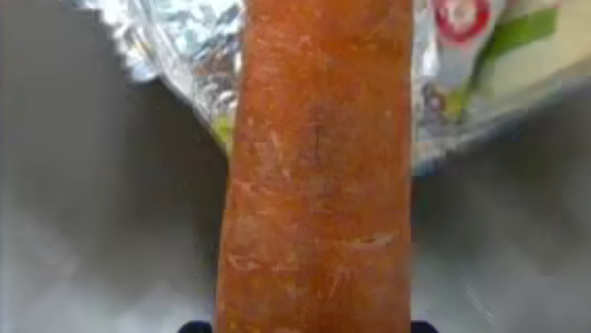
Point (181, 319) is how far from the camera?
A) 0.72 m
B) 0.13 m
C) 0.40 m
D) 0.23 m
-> B) 0.13 m
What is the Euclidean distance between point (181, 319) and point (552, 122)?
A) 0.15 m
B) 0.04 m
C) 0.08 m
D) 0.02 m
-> C) 0.08 m
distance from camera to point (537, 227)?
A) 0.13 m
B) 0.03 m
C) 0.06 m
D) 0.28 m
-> A) 0.13 m
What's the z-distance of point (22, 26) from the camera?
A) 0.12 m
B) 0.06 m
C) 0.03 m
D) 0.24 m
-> A) 0.12 m
